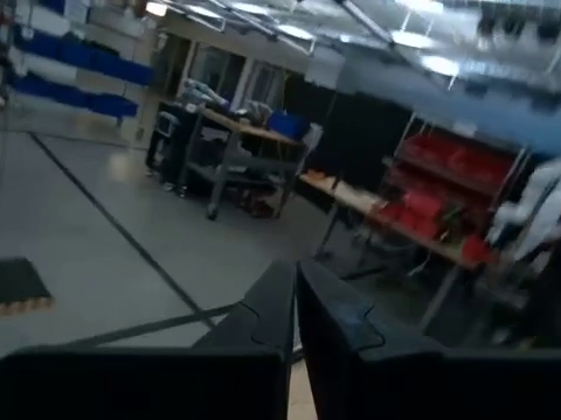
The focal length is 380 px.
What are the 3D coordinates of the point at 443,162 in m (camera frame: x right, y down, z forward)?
(1.785, -0.518, 4.219)

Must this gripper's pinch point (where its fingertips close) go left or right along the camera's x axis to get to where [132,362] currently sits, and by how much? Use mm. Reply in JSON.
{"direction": "left", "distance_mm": 19}

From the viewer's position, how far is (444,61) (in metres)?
4.870

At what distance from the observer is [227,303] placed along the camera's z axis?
259.6cm

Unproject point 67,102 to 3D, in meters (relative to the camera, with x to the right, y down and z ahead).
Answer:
(-2.955, -1.496, 5.101)

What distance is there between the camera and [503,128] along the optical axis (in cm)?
451.5

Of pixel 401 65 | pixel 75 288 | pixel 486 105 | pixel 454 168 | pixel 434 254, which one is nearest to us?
pixel 75 288

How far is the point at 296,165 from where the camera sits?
4.599m

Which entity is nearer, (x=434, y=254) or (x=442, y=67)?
(x=434, y=254)

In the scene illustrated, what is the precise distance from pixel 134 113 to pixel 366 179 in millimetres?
3588

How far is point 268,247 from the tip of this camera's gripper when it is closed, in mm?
3680

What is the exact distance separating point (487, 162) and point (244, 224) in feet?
8.838

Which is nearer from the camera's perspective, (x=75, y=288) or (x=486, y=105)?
(x=75, y=288)

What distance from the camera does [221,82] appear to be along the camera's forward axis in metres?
5.473

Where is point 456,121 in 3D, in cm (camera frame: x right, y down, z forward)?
(219.3, -110.2, 480.8)

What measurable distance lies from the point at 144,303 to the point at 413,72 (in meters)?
4.467

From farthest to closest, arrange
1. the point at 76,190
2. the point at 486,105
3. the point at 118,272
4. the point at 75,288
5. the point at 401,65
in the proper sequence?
the point at 401,65 > the point at 486,105 > the point at 76,190 > the point at 118,272 > the point at 75,288

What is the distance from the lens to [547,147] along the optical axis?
13.959 ft

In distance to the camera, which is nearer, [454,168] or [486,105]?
[454,168]

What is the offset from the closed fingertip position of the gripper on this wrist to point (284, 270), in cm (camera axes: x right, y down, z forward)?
(-0.5, -0.5, -1.3)

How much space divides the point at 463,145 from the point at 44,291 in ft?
13.913

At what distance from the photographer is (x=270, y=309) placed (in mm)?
72

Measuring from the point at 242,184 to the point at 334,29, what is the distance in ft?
8.678

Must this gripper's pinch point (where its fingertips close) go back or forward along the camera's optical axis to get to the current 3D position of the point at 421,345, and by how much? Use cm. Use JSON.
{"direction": "back", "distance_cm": 5.2}

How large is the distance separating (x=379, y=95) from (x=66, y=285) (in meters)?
4.526

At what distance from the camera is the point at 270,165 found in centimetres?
433.6

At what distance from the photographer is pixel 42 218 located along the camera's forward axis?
105.12 inches
